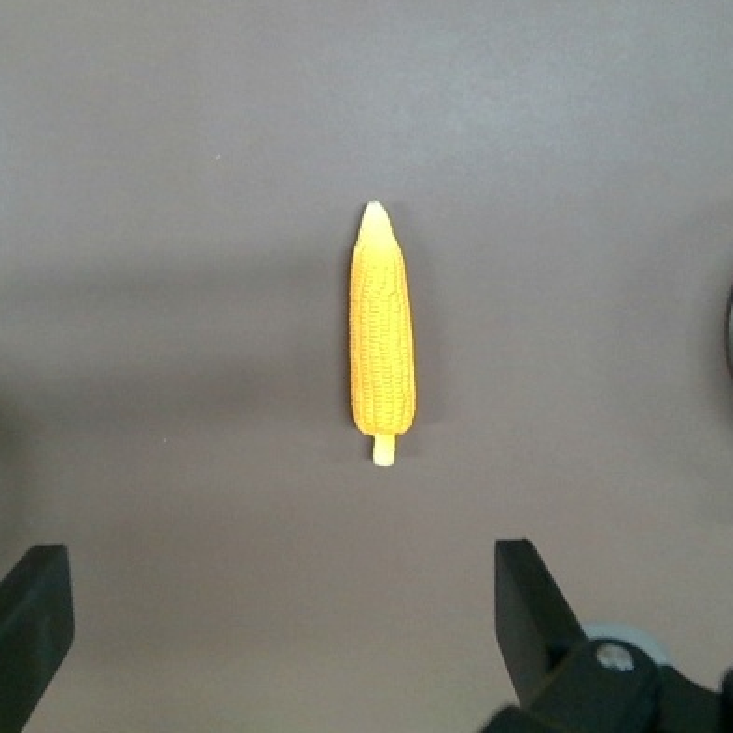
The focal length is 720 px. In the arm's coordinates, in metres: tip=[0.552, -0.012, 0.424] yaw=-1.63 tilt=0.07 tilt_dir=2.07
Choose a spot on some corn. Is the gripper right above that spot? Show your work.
Corn: at (379, 303)
Going straight down, the gripper lands at: (345, 282)
Gap right in the image: about 0.027 m
Gap up in the image: about -0.010 m
Image right, in the arm's axes = (cos(yaw), sin(yaw)) = (cos(-1.63), sin(-1.63)) = (-0.059, -0.998)
Image up, in the arm's axes = (-sin(yaw), cos(yaw)) = (0.998, -0.059)
Move = gap right * image right + gap up * image up = 0.027 * (-0.059, -0.998) + (-0.010) * (0.998, -0.059) = (-0.012, -0.026) m
Target = tip + move = (0.552, -0.012) + (-0.012, -0.026) = (0.540, -0.038) m
Distance to move = sqrt((-0.012)^2 + (-0.026)^2) = 0.029 m
Lined up (within 0.02 m)? 0.029 >= 0.02, so no
